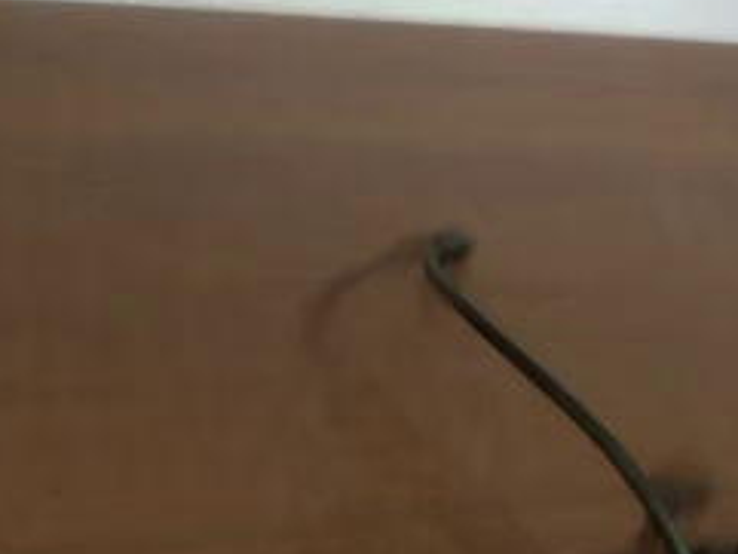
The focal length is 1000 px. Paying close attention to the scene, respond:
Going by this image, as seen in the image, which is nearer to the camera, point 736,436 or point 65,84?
point 736,436

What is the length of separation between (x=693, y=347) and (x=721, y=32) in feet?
1.141

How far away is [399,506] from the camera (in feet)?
1.126

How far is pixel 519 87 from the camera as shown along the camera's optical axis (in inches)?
23.86

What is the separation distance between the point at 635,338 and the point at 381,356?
11.8 centimetres

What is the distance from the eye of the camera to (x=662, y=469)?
38.5 cm

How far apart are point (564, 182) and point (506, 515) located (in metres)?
0.230

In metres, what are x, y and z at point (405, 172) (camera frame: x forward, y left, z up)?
(0.507, -0.017, 0.053)

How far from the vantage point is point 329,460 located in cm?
35.2

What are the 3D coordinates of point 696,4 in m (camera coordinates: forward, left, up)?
(0.692, -0.218, 0.184)

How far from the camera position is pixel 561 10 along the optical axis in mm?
667

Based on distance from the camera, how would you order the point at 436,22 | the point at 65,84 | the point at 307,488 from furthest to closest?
the point at 436,22
the point at 65,84
the point at 307,488

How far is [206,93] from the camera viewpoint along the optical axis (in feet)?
1.725

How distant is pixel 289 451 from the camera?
0.351 meters

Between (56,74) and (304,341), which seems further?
(56,74)

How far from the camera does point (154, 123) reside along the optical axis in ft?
1.620

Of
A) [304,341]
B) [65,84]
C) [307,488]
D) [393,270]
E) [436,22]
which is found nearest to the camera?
[307,488]

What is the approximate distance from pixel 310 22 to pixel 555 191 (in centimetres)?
19.8

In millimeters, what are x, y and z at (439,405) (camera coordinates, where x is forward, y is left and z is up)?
(384, -25, -49)

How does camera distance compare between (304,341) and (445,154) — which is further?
(445,154)

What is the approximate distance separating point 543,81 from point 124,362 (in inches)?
14.00

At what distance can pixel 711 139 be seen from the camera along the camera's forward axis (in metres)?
0.606

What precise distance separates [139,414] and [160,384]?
0.017 meters
